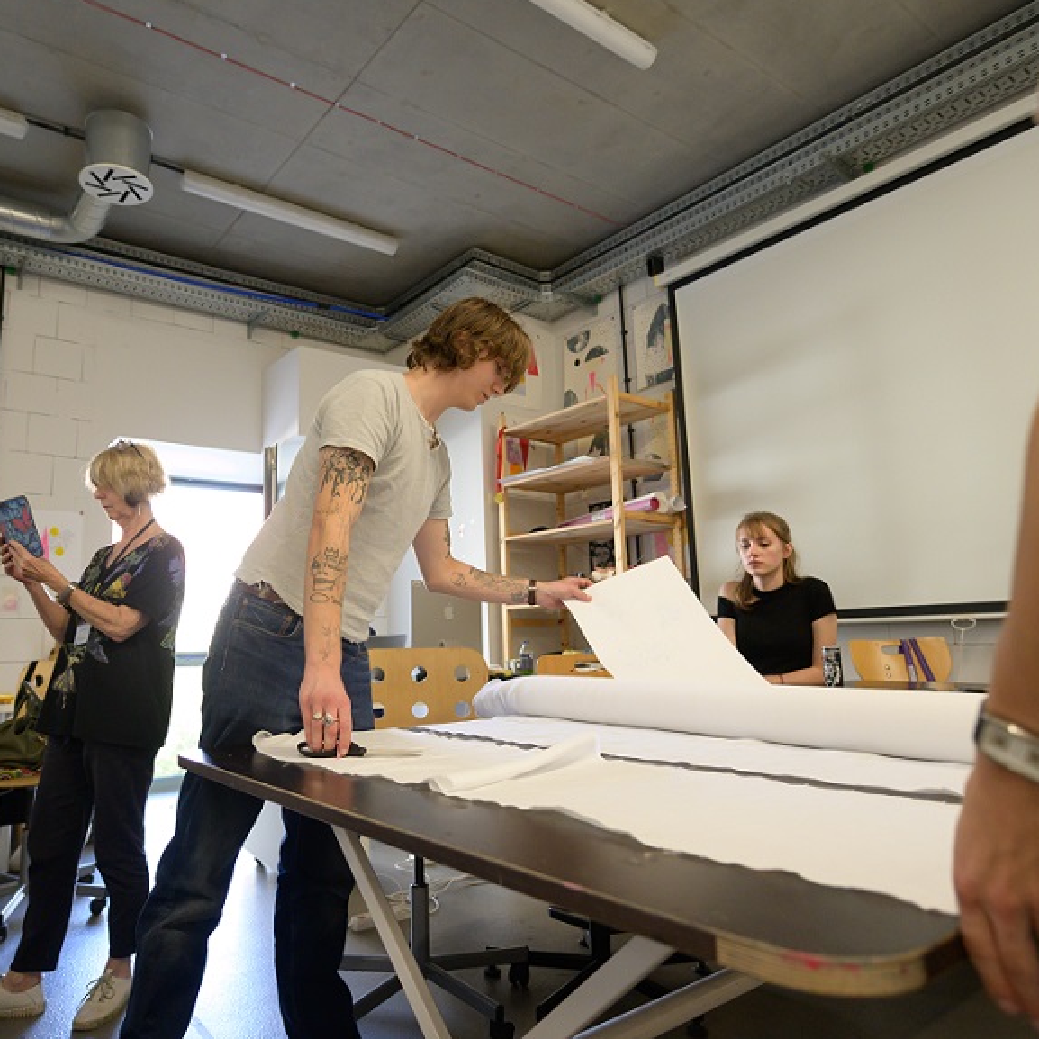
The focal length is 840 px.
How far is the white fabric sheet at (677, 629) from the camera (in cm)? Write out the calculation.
Edges: (657, 558), (759, 686)
True size ≈ 30.5 cm
Apparent size = √((759 − 657)² + (686 − 558)²) = 164 px
Depth = focal length × true size / apparent size = 840 × 30.5 / 164 = 156.2 cm
